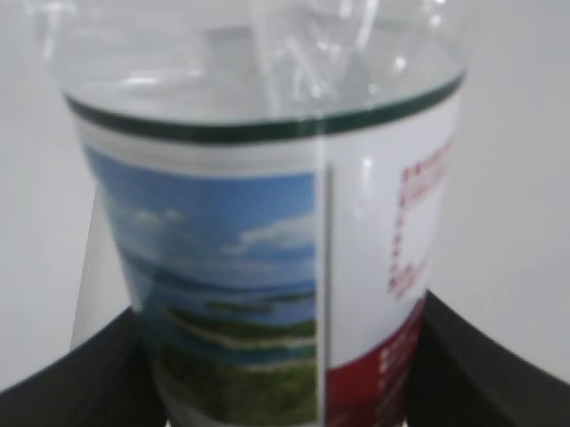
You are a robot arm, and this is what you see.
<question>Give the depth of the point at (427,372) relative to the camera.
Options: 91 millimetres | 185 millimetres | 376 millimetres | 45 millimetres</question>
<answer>91 millimetres</answer>
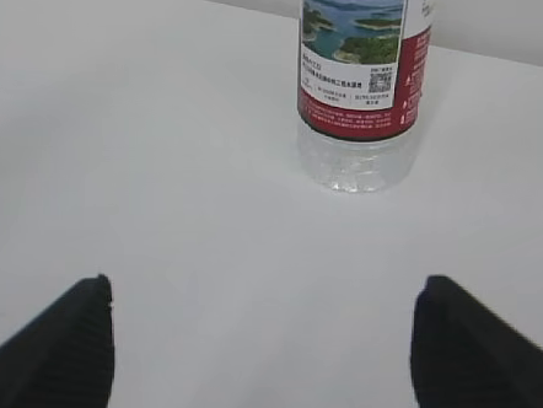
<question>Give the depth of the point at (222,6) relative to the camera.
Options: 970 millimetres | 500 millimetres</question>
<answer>500 millimetres</answer>
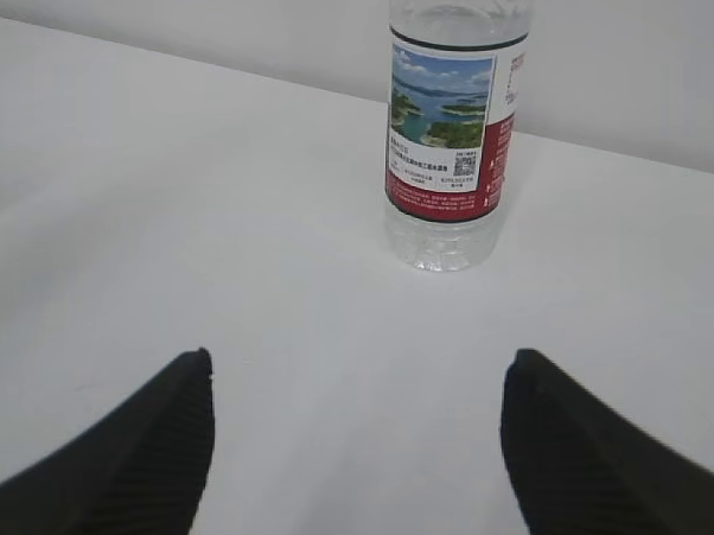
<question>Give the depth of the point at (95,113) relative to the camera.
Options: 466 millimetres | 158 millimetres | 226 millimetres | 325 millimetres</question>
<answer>466 millimetres</answer>
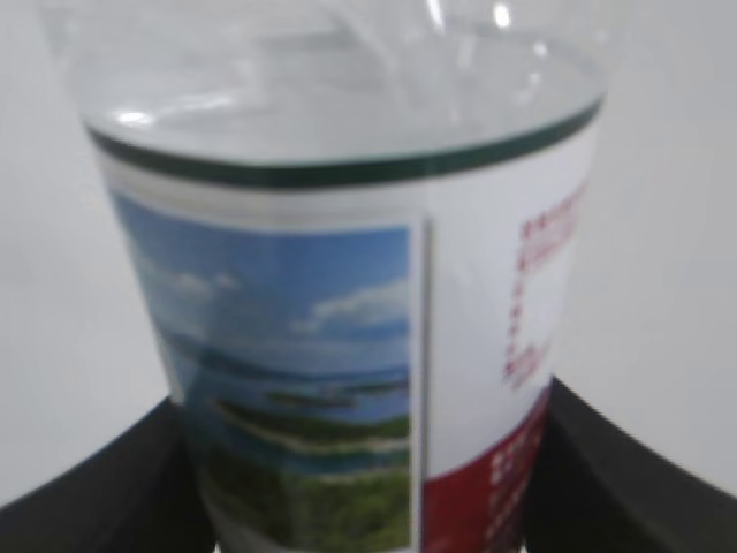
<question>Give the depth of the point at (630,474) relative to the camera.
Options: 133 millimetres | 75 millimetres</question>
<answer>75 millimetres</answer>
